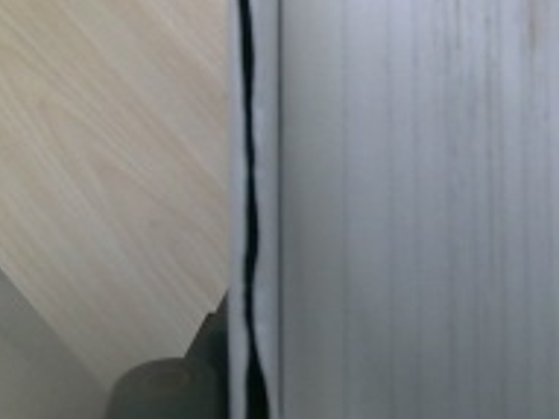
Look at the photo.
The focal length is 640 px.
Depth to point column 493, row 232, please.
2.5 in
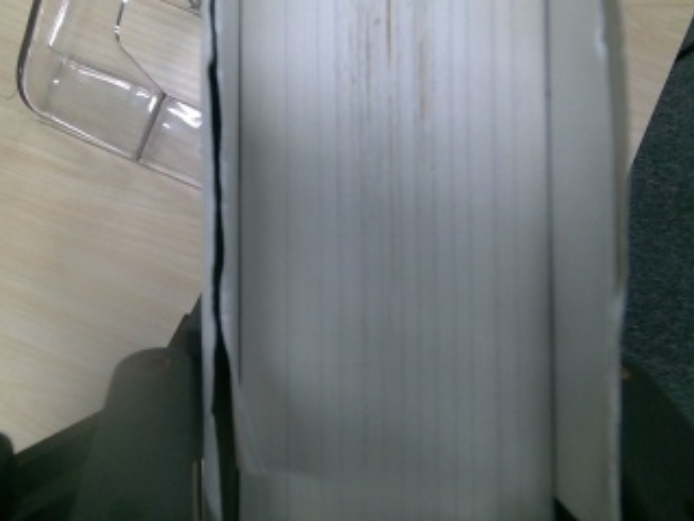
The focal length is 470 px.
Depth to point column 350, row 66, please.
2.7 in
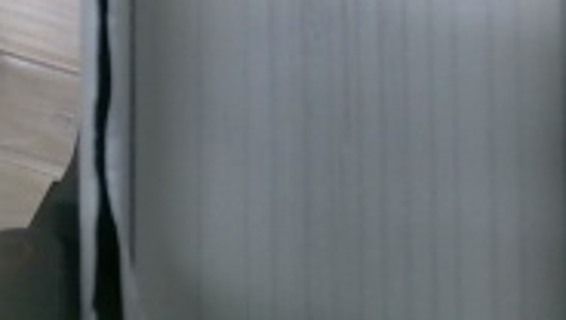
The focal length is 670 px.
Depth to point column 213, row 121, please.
2.6 in
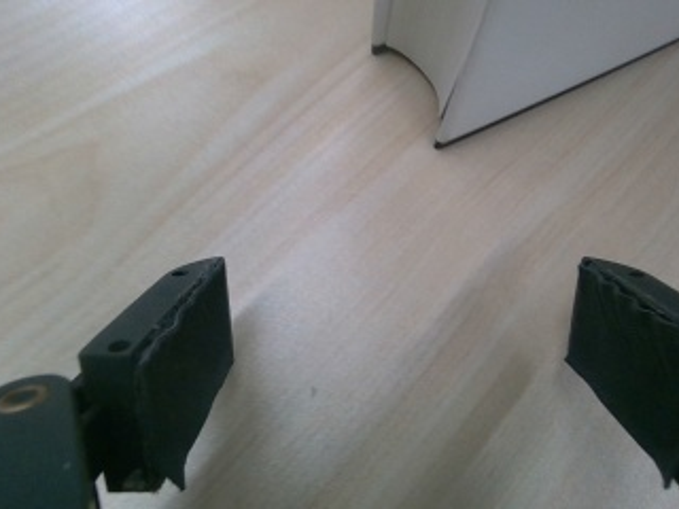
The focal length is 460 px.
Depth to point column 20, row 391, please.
2.5 in
